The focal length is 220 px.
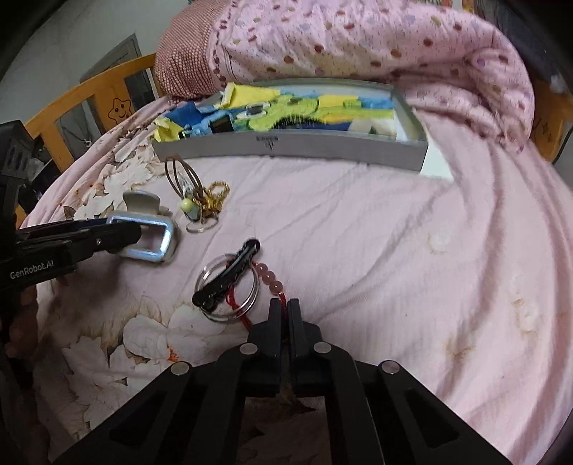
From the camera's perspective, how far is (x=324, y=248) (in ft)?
0.472

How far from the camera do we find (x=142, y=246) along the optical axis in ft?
0.486

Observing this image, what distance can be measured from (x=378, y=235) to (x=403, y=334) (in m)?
0.070

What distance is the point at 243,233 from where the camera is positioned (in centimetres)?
16.2

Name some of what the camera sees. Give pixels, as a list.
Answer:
- red string bracelet (272, 283)

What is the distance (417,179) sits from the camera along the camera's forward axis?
17.7cm

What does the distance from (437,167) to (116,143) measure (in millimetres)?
617

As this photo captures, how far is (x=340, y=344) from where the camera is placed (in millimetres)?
105

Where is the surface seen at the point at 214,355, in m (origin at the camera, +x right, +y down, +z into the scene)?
(-0.038, 0.059, 0.108)

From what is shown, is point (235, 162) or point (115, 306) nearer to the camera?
point (115, 306)

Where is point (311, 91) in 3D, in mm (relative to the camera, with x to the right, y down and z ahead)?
(55, -303, 340)

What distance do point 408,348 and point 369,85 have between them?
0.416 m

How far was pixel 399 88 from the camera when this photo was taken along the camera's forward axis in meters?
0.307

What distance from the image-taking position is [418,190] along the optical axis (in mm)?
167

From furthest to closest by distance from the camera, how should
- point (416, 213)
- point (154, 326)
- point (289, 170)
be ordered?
point (289, 170), point (416, 213), point (154, 326)

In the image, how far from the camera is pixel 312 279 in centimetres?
13.1

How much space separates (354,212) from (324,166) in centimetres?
6.9

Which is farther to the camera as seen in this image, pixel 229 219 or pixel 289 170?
pixel 289 170
